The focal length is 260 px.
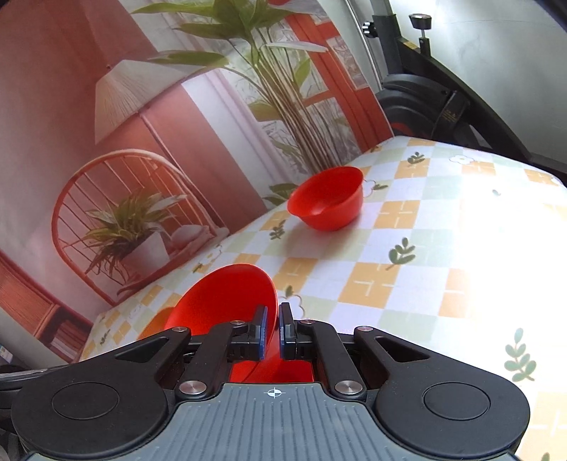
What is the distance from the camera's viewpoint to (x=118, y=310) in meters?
0.59

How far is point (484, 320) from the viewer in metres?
0.17

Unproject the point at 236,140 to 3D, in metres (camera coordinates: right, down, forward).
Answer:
(-0.084, -0.250, 0.574)

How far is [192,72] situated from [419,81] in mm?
546

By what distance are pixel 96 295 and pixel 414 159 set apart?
868 mm

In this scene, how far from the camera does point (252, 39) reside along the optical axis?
0.46 m

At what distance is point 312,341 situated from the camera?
0.303 ft

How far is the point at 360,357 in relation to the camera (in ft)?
0.27

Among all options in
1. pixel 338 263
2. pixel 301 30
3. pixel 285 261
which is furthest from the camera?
pixel 301 30

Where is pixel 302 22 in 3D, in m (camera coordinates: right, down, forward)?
(0.071, -0.535, 0.452)

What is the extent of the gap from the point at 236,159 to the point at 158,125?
203mm

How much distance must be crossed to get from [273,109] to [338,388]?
2.017ft

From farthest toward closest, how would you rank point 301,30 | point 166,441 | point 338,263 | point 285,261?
point 301,30 > point 285,261 > point 338,263 > point 166,441

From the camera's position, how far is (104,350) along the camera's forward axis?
0.48 m

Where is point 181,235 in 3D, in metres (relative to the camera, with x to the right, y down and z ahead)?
(-0.235, -0.034, 0.661)

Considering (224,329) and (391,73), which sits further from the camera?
(391,73)

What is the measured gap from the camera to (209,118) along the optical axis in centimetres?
53.0

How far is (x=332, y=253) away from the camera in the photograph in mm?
343

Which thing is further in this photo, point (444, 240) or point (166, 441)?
point (444, 240)

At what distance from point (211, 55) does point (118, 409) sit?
2.056 feet

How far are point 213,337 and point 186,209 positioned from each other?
0.59 metres

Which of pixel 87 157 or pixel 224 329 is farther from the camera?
pixel 87 157

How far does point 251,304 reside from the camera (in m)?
0.20
